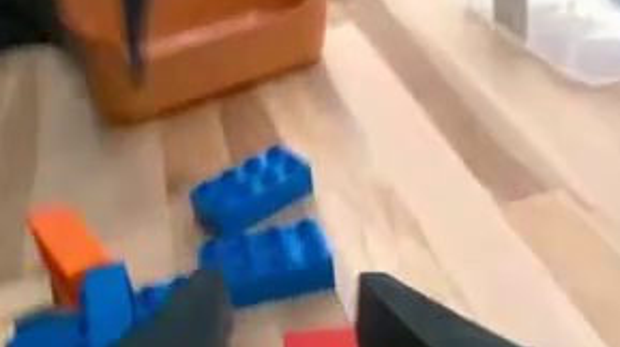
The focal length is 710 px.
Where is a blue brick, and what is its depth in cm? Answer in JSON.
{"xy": [249, 193], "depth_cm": 38.5}
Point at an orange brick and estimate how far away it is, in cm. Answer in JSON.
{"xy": [74, 251], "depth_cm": 35.0}
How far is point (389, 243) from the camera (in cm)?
36.4
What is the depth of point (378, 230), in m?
0.373
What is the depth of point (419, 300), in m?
0.095
